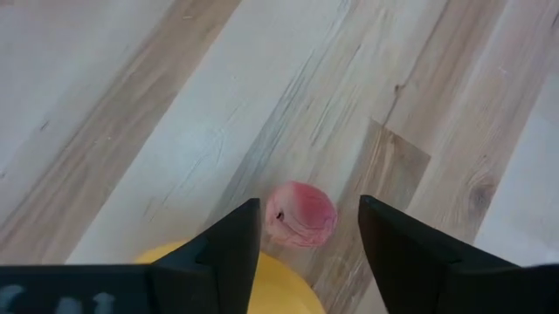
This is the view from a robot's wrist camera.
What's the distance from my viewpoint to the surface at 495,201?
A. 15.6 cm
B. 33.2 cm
A. 15.6 cm
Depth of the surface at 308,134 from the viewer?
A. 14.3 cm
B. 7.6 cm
A. 14.3 cm
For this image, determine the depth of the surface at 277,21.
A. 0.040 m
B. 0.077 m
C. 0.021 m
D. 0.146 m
D. 0.146 m
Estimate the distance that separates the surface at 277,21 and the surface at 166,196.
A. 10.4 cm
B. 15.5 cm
A. 10.4 cm
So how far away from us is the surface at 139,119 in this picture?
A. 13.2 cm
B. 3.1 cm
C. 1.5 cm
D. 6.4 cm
A. 13.2 cm
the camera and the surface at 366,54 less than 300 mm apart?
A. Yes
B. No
A. Yes
